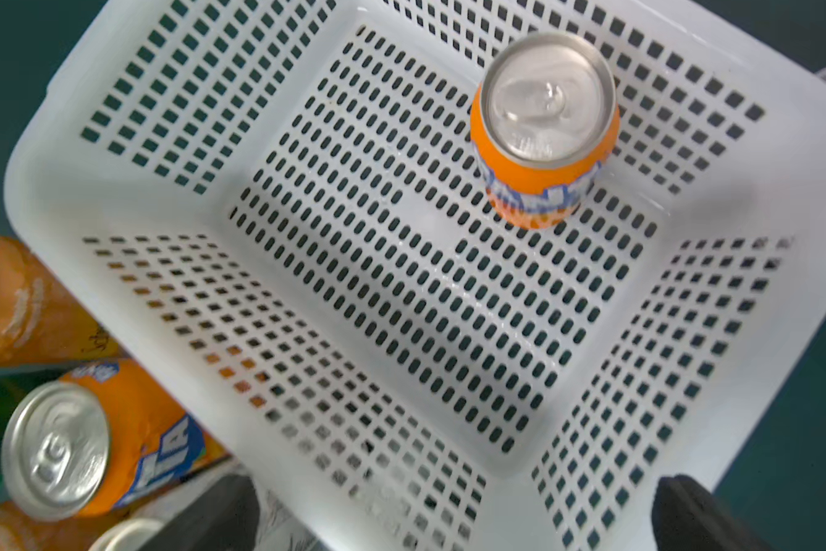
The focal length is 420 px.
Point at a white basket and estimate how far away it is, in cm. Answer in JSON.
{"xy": [461, 380], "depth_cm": 27.9}
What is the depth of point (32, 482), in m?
0.184
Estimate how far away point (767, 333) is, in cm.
16.3
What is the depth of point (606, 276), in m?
0.272
